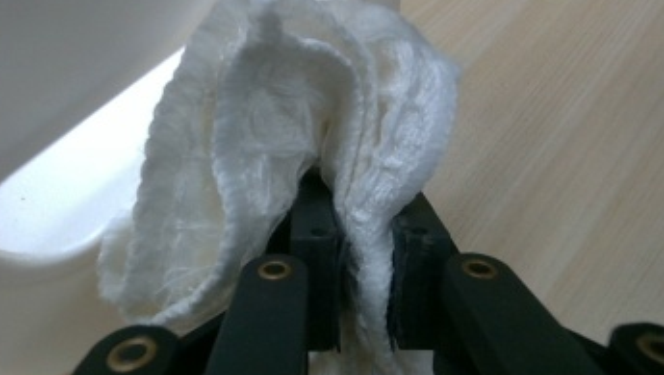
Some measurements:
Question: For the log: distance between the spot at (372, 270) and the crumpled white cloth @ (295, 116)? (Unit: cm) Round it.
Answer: 4 cm

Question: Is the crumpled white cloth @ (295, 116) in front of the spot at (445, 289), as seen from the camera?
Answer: no

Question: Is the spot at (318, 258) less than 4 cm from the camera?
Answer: no

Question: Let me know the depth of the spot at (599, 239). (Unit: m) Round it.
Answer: It's roughly 0.16 m from the lens.

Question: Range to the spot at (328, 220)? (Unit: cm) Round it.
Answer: The camera is 8 cm from the spot at (328, 220).

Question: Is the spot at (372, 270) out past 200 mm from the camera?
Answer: no

